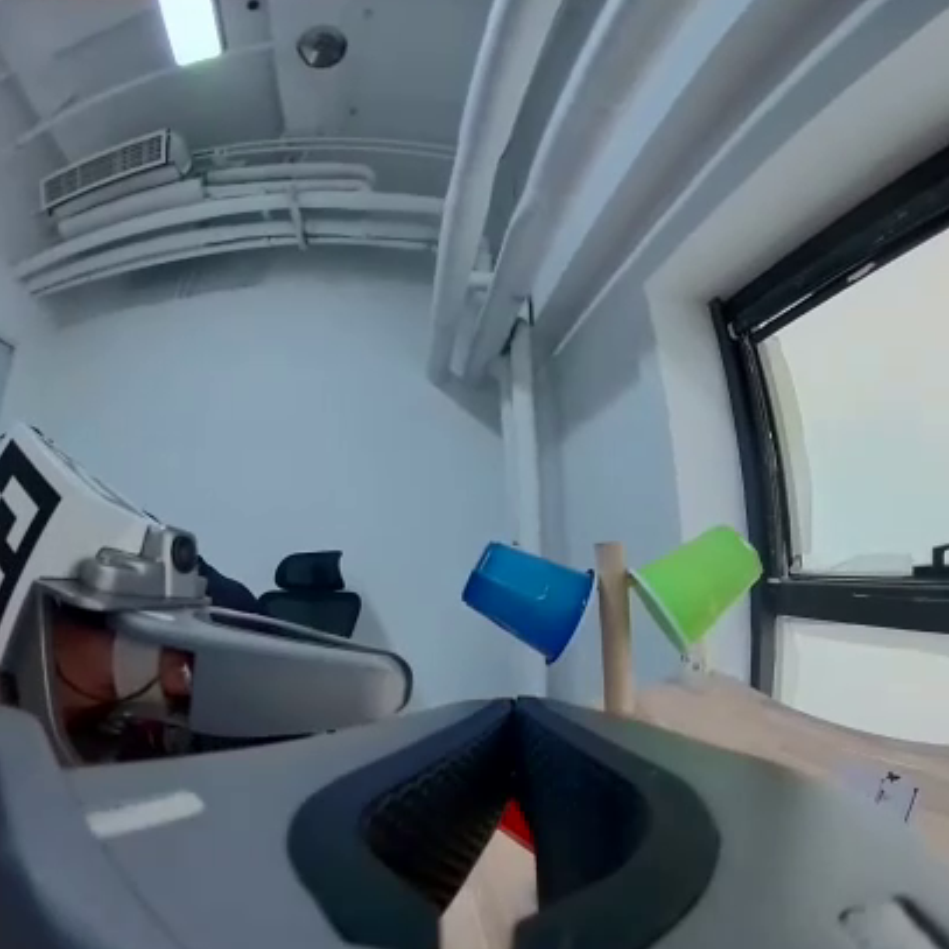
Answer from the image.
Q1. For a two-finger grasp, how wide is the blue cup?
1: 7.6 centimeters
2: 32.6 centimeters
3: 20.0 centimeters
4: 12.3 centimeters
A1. 1

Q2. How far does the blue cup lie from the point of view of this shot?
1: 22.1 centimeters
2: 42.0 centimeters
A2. 1

